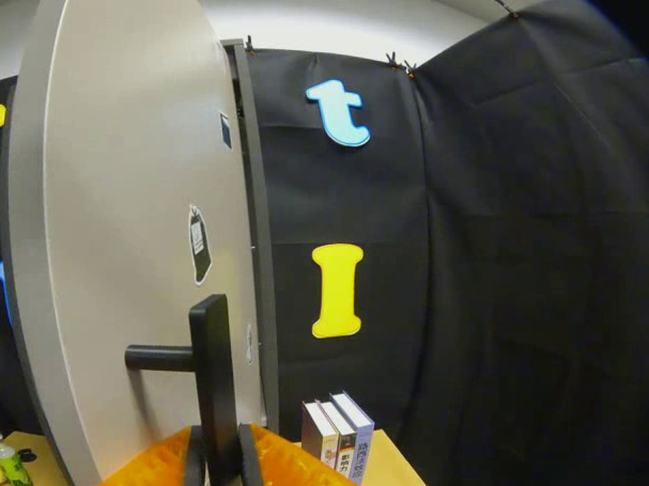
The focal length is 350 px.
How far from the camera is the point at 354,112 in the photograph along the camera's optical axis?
956 mm

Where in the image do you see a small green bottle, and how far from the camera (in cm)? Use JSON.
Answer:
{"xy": [13, 467], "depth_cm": 32.8}

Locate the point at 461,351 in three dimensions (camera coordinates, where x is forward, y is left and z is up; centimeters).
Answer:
(86.8, -39.3, -31.5)

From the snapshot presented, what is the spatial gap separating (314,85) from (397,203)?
442 millimetres

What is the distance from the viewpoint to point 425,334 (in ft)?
3.122

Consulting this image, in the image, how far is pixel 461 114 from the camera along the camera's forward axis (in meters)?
0.876

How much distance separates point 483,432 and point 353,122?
1014 mm

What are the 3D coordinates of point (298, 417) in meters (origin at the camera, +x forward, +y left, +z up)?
(0.835, 0.041, -0.530)

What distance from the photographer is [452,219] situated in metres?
0.932

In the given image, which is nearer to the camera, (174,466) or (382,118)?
(174,466)

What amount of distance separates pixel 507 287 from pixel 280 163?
0.656 metres

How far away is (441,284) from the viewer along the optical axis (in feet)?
3.069

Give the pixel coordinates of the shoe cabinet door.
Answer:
[123, 233]

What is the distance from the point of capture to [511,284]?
29.85 inches

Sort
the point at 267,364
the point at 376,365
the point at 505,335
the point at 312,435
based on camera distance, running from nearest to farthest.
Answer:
the point at 267,364, the point at 312,435, the point at 505,335, the point at 376,365

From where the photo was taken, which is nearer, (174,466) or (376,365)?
(174,466)

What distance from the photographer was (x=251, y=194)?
0.365 m

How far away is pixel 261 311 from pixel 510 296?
66.5cm

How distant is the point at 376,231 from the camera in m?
0.935
